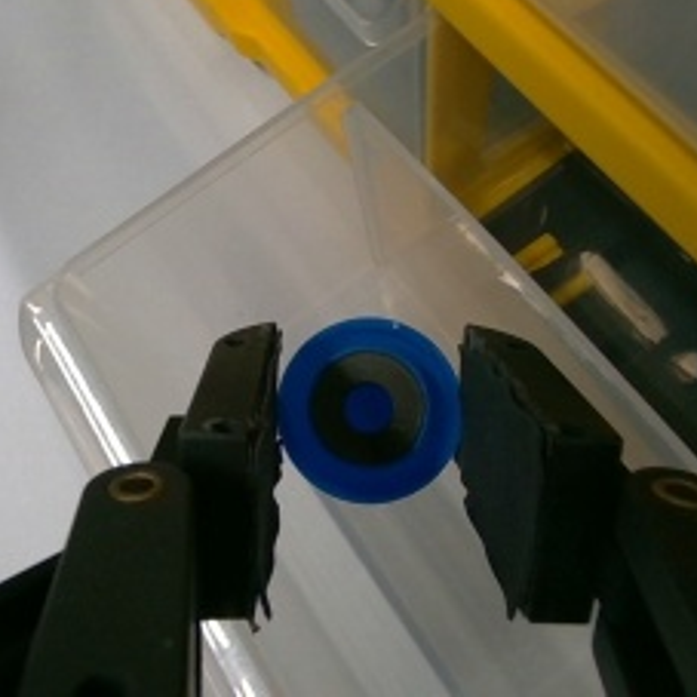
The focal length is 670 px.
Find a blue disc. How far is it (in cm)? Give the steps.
Pixel: (369, 416)
Endpoints: (369, 317), (369, 502)
Apparent size = 502 - 317 = 185 px
Actual size: about 2.6 cm
Depth = focal length * actual size / apparent size = 670 * 2.6 / 185 = 9.4 cm
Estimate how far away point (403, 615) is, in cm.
18.7
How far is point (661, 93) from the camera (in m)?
0.092
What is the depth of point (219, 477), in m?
0.072
